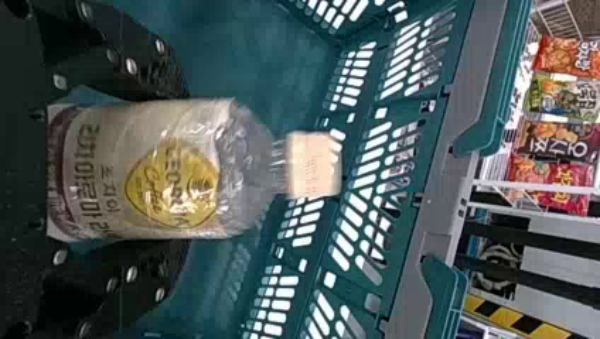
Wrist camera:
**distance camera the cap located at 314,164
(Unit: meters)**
Roughly 0.152 m from the viewpoint.

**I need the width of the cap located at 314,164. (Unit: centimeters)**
2.7 cm wide.

